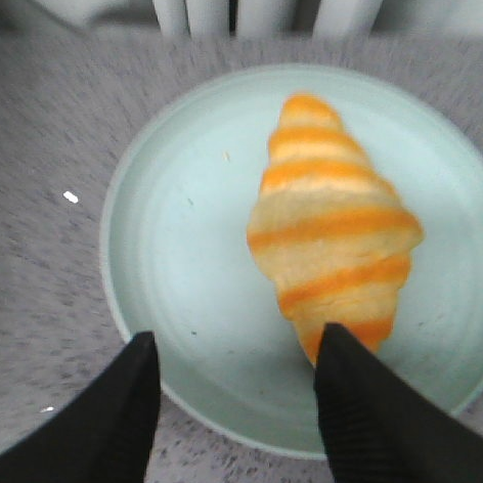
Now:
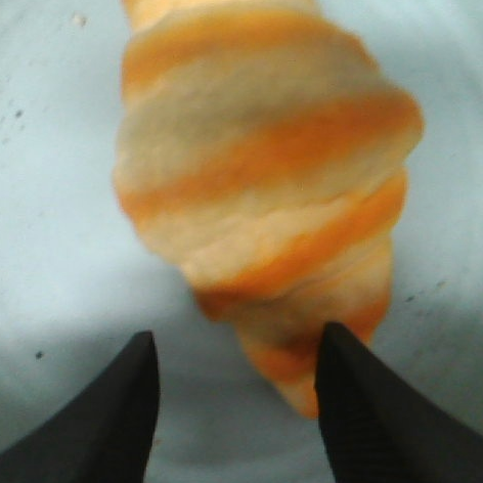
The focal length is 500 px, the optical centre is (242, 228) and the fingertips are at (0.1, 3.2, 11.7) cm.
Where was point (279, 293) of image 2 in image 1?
[327, 298]
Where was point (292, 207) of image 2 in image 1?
[341, 253]
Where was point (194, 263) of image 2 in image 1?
[284, 274]
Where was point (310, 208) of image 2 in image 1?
[350, 256]
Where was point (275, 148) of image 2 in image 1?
[336, 222]
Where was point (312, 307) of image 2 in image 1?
[344, 312]
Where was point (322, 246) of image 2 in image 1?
[355, 277]
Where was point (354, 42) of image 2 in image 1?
[388, 185]
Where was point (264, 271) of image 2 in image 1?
[321, 284]
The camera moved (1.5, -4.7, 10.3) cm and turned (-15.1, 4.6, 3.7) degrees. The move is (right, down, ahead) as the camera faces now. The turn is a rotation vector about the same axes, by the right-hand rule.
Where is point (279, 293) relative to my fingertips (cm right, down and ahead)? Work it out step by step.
Match in image 1: (327, 298)
Lens distortion: small
With the camera's turn undone = (327, 298) rotated by (15.1, -4.6, -3.7) degrees = (286, 161)
Shift in y = 161 - 293 = -132 px
Pixels from centre = 161 - 228 = -67 px
Depth = (focal length · move down - pixels from centre · move ahead) / shift = (500 · (-4.7) - (-67) · 10.3) / (-132) = (-2350 - (-690.1)) / (-132) = -1659.9 / (-132) = 12.6 cm
Right of the camera = (x - centre x) · depth / focal length = (279 - 242) · 12.6 / 500 = 0.9 cm
Down from the camera = (y - centre y) · depth / focal length = (293 - 228) · 12.6 / 500 = 1.6 cm
From the fingertips = (right, down, depth) - fingertips = (0.9, 1.6, 12.6) - (0.1, 3.2, 11.7) = (0.8, -1.6, 0.9) cm
If I closed now, would that point be between the fingertips? maybe
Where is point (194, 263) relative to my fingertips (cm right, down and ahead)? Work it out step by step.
Match in image 1: (284, 274)
Lens distortion: small
With the camera's turn undone = (284, 274) rotated by (15.1, -4.6, -3.7) degrees = (242, 140)
Shift in y = 140 - 263 = -123 px
Pixels from centre = 140 - 228 = -88 px
Depth = (focal length · move down - pixels from centre · move ahead) / shift = (500 · (-4.7) - (-88) · 10.3) / (-123) = (-2350 - (-906.4)) / (-123) = -1443.6 / (-123) = 11.7 cm
Right of the camera = (x - centre x) · depth / focal length = (194 - 242) · 11.7 / 500 = -1.1 cm
Down from the camera = (y - centre y) · depth / focal length = (263 - 228) · 11.7 / 500 = 0.8 cm
From the fingertips = (right, down, depth) - fingertips = (-1.1, 0.8, 11.7) - (0.1, 3.2, 11.7) = (-1.2, -2.4, 0.0) cm
If I closed now, would that point be between the fingertips? no
